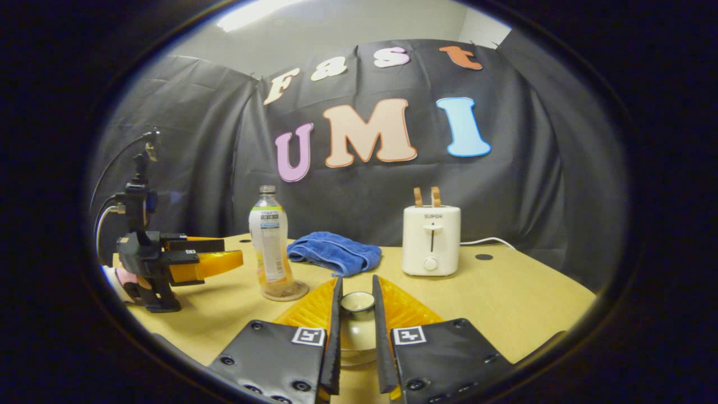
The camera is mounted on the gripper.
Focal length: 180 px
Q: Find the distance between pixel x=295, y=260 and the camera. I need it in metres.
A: 0.492 metres.
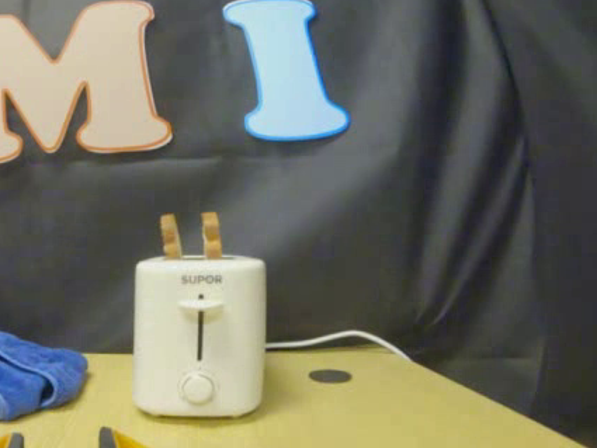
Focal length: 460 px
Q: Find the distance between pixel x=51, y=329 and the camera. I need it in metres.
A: 0.684 metres.
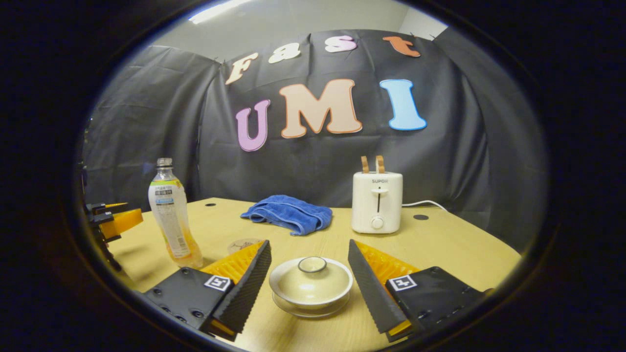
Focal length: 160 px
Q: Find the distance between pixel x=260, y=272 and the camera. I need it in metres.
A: 0.099 metres.
